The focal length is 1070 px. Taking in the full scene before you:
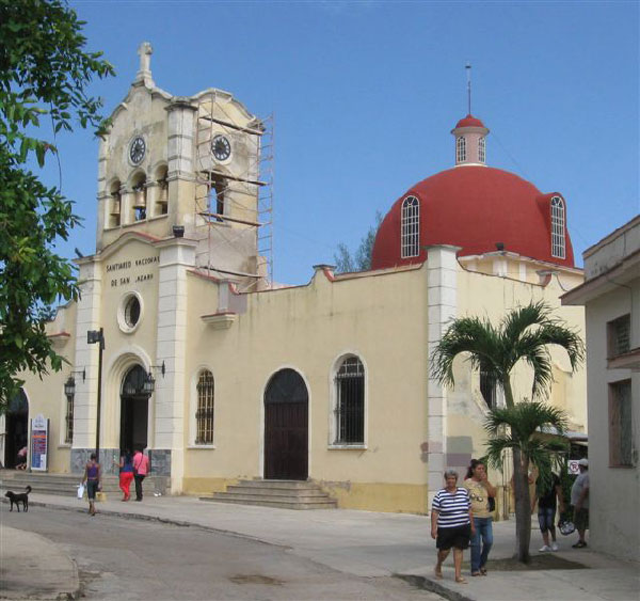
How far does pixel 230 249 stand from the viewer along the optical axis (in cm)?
3362

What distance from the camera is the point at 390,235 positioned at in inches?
1253

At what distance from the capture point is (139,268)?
33.1 metres

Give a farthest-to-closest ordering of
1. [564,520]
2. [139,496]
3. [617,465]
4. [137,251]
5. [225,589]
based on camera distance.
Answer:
1. [137,251]
2. [139,496]
3. [564,520]
4. [617,465]
5. [225,589]

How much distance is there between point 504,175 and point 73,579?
2219 centimetres

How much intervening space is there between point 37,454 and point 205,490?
7.96m

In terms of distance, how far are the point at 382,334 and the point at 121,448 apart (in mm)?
10962

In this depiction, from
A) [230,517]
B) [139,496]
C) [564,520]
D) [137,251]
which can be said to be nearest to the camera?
[564,520]

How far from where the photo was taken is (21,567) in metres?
14.0

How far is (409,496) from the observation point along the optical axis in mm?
25312

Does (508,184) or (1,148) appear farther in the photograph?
(508,184)

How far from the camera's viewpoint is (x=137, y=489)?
28.2m

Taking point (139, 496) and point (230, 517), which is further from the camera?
point (139, 496)

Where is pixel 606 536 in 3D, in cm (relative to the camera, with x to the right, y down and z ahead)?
(448, 369, 1677)

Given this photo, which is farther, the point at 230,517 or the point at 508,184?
the point at 508,184

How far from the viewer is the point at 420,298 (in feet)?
84.0

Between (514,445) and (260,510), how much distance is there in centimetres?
1150

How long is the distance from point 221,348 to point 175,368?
68.4 inches

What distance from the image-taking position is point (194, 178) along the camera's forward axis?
3291cm

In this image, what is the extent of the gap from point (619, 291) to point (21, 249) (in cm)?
953

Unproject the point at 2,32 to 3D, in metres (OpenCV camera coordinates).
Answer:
(-3.26, -2.75, 11.02)

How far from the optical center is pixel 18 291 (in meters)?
10.7

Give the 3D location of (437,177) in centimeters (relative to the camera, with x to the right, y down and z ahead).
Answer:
(354, -368, 3216)
